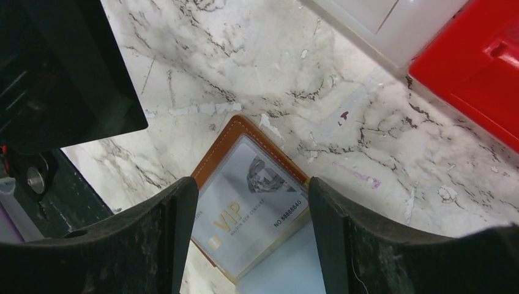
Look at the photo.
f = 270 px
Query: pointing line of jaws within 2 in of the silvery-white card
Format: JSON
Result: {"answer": true}
